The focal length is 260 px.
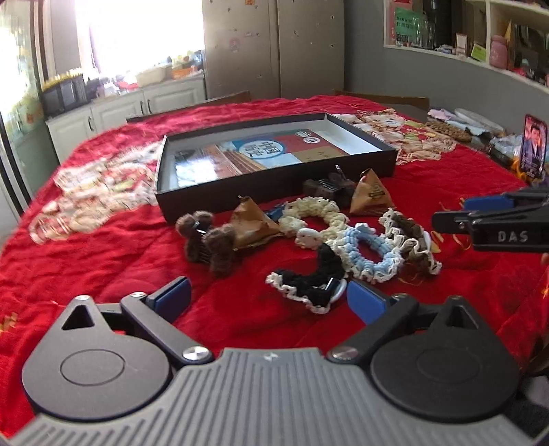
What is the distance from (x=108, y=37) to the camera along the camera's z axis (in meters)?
1.475

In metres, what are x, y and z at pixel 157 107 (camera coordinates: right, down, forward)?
(-0.839, -0.812, 1.615)

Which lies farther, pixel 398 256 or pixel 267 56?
pixel 267 56

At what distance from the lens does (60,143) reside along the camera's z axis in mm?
1474

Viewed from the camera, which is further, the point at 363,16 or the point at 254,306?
the point at 363,16

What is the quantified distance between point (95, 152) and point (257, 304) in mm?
572

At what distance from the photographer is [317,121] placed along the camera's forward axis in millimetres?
486

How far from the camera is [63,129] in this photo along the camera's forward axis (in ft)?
4.655

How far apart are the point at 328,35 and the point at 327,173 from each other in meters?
1.549

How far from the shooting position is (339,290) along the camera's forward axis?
0.174 meters

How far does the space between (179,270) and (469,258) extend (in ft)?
0.943

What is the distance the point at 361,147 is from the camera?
397mm

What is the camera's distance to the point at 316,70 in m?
1.445

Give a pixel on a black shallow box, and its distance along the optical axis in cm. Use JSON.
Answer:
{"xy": [275, 192], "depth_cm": 29.5}

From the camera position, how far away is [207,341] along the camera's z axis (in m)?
0.162

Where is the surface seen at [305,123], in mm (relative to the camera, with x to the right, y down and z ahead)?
(66, -188, 481)

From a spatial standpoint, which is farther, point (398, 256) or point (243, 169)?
point (243, 169)

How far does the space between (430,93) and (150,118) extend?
4.091ft

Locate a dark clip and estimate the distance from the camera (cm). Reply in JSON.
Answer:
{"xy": [329, 187], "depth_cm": 27.6}

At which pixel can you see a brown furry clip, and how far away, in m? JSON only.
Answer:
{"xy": [206, 238], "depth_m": 0.199}
